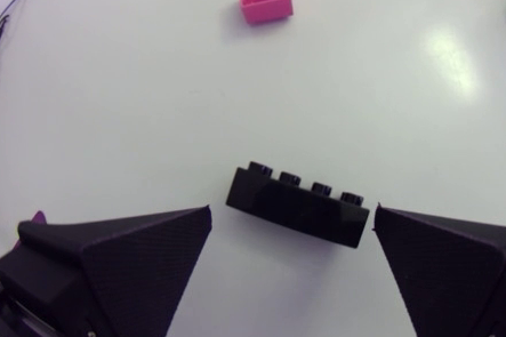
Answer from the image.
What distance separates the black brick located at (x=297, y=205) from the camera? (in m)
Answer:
I'd estimate 0.111 m.
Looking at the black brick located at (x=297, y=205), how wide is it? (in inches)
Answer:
Something like 0.7 in.
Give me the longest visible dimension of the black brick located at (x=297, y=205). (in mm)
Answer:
Estimated 63 mm.
